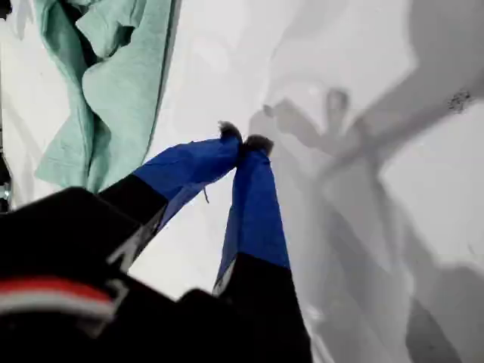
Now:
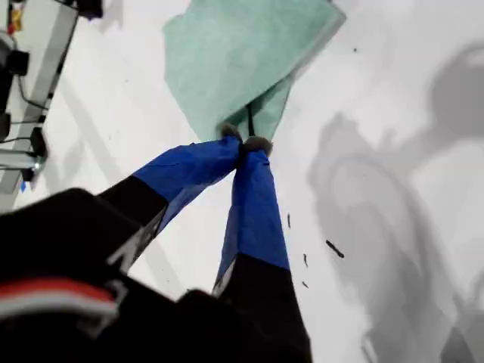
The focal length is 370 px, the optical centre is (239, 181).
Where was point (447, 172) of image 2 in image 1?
[317, 77]
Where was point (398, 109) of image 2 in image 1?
[250, 19]
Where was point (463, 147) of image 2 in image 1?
[326, 37]
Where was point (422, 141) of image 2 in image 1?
[283, 49]
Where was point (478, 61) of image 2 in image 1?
out of view
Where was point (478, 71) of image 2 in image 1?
out of view
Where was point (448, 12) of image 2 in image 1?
out of view
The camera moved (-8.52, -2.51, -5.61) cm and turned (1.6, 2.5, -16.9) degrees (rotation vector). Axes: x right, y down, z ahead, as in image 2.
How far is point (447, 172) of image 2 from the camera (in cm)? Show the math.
Match in image 1: (317, 77)
Lens distortion: small
Corrected for the turn = (317, 77) rotated by (-1.6, -2.5, 16.9) degrees = (325, 113)
Parallax in x = 325 - 447 = -122 px
Pixels from centre = 325 - 239 = 86 px
Depth = (focal length × move right - pixels from centre × move ahead) / parallax = (370 × (-8.52) - 86 × (-5.61)) / (-122) = (-3152.4 - (-482.46)) / (-122) = -2669.94 / (-122) = 21.9 cm
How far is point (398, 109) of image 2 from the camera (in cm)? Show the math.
Match in image 1: (250, 19)
Lens distortion: small
Corrected for the turn = (250, 19) rotated by (-1.6, -2.5, 16.9) degrees = (278, 39)
Parallax in x = 278 - 398 = -120 px
Pixels from centre = 278 - 239 = 39 px
Depth = (focal length × move right - pixels from centre × move ahead) / parallax = (370 × (-8.52) - 39 × (-5.61)) / (-120) = (-3152.4 - (-218.79)) / (-120) = -2933.61 / (-120) = 24.4 cm
